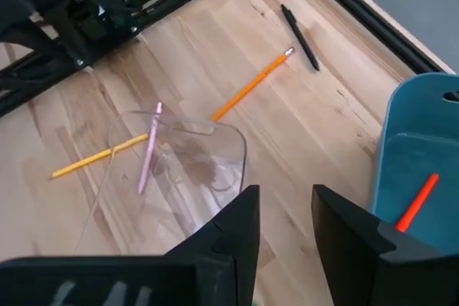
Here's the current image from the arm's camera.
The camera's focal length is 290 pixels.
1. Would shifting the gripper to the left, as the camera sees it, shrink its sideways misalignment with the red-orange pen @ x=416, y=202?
No.
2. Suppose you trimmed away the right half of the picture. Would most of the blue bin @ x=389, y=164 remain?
No.
